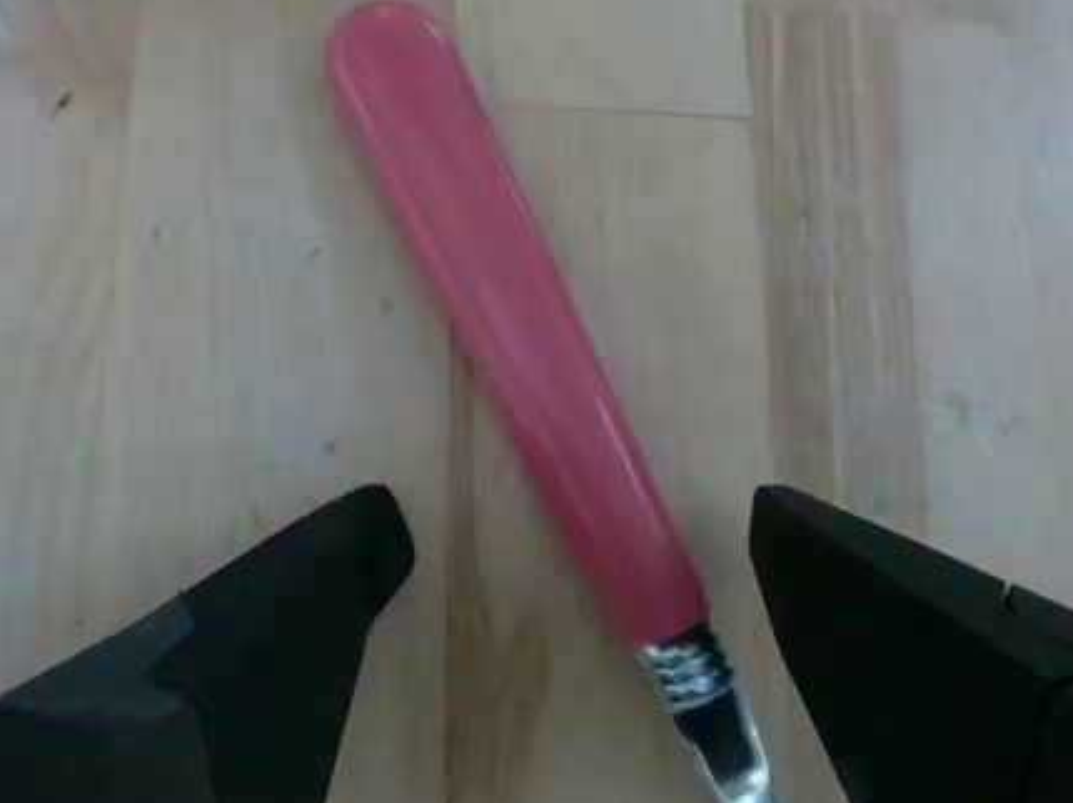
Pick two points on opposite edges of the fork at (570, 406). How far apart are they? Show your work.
Physical size ≈ 1.5 cm
Opposite edges: (509, 435), (613, 387)
Size in pixels = √((613 - 509)² + (435 - 387)²) = 115 px
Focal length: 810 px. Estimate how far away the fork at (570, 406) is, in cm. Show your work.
Depth = focal length · physical size / size in pixels = 810 · 1.5 / 115 = 10.6 cm
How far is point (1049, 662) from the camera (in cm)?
6.1
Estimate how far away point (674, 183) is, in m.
0.118
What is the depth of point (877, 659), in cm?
7.8
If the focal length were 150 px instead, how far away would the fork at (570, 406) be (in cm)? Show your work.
Depth = focal length · physical size / size in pixels = 150 · 1.5 / 115 = 2.0 cm
